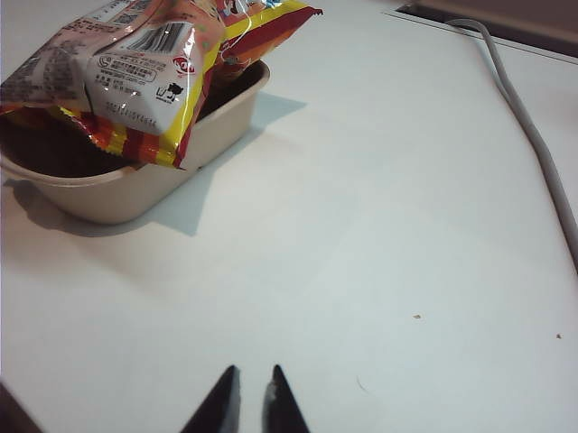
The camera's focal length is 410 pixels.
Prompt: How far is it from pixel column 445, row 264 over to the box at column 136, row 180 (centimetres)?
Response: 18.0 centimetres

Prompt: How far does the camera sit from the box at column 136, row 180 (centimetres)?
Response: 22.4 centimetres

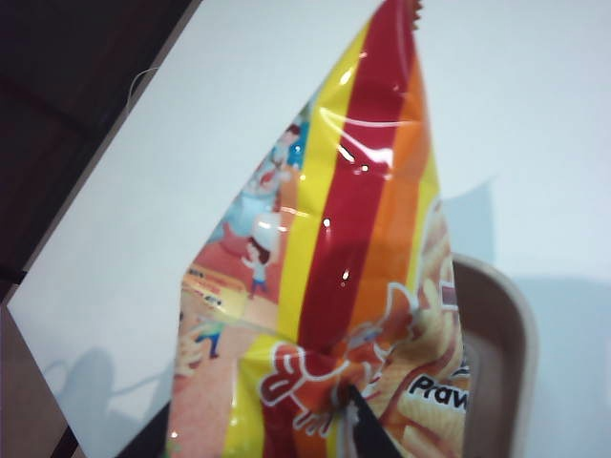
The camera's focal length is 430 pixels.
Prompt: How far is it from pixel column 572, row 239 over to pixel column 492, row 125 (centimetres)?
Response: 9.0 centimetres

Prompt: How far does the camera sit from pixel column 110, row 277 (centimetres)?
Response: 45.6 centimetres

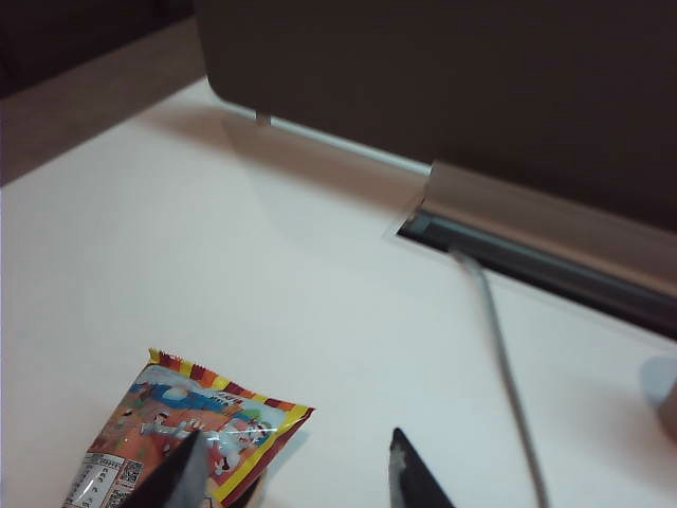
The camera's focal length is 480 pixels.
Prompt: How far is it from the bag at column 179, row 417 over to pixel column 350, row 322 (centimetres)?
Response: 22.8 centimetres

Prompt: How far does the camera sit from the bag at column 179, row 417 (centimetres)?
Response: 30.8 centimetres

